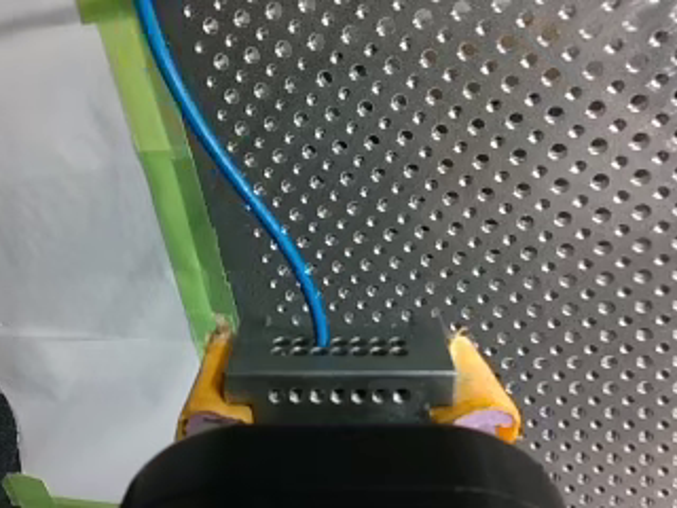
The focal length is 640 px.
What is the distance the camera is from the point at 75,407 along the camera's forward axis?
0.58 meters

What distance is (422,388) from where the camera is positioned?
0.11 meters

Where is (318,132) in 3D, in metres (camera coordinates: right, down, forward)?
(-0.012, -0.073, 0.382)

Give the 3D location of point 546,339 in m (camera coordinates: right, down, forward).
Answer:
(0.132, 0.054, 0.405)

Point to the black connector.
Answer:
(341, 365)

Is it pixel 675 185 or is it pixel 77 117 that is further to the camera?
pixel 77 117

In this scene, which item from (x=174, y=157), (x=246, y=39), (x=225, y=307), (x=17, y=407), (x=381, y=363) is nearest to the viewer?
(x=381, y=363)

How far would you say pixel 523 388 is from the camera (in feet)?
1.40

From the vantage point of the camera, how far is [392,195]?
38.7cm

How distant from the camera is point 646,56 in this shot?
31.7 cm

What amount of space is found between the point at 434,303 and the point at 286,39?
0.610ft

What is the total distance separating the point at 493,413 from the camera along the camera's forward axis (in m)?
0.11

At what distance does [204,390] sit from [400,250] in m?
0.30

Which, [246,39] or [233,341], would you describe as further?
[246,39]

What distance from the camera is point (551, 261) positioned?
1.245 ft

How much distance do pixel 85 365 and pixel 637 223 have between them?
0.44 meters

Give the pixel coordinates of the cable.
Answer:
(238, 180)

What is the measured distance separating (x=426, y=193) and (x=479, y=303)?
81 millimetres

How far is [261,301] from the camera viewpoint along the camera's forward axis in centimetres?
45.2
